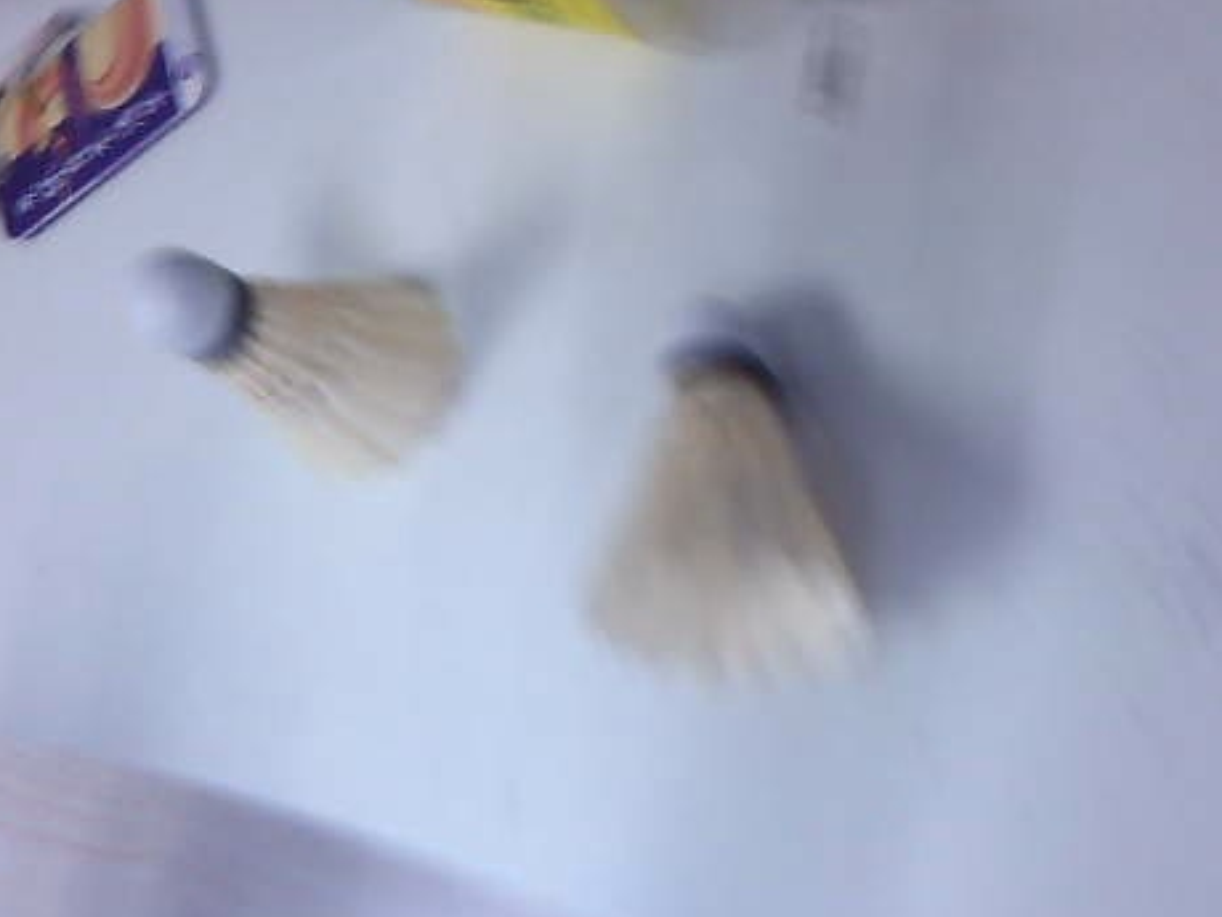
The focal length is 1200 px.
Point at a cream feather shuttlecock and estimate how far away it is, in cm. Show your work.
Position in the image: (354, 362)
Edge pixels: (167, 349), (454, 388)
Size in the image = sqrt((454 - 167)**2 + (388 - 349)**2) = 290 px
Actual size ~ 7.7 cm
Distance = focal length * actual size / size in the image = 1200 * 7.7 / 290 = 31.9 cm
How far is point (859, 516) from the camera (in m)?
0.29
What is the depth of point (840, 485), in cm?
29.5
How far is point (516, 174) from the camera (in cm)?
36.7
